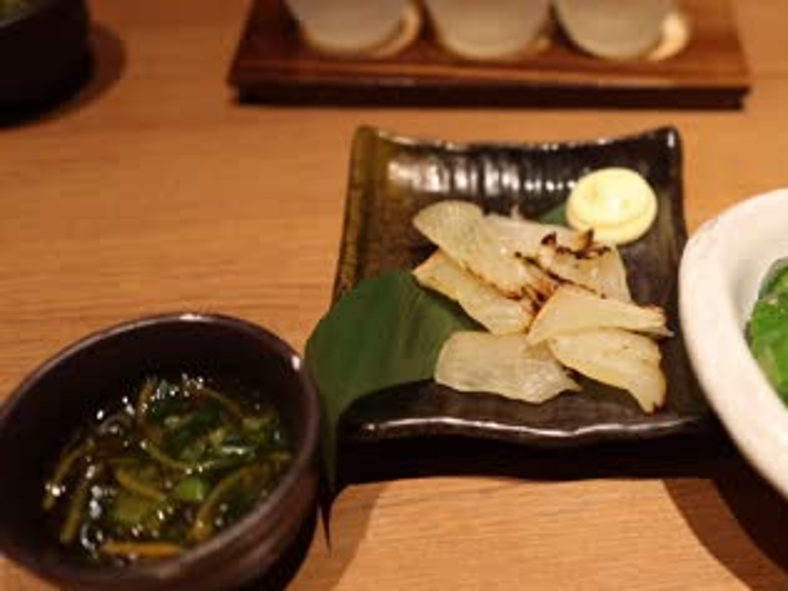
<question>Please identify which of the green banana leaf and the black lacquer dish at <529, 193> is nearest the camera.</question>
<answer>The green banana leaf is nearer.</answer>
<question>the spot at pixel <123, 88> or the sliced grilled vegetable at <502, 367> nearer to camera</question>
<answer>The sliced grilled vegetable at <502, 367> sits closer.</answer>
<question>i need the depth for the spot at pixel <347, 477>
Answer in cm.</question>
<answer>50.7 cm or so.</answer>
<question>Along the viewing direction, how far away is the spot at pixel <153, 58>? Answer in cm.</question>
<answer>Around 68.3 cm.</answer>
<question>Based on this photo, what's the distance between the spot at pixel <372, 332> and the spot at pixel <153, 58>? Answer in cm.</question>
<answer>roughly 24.2 cm</answer>
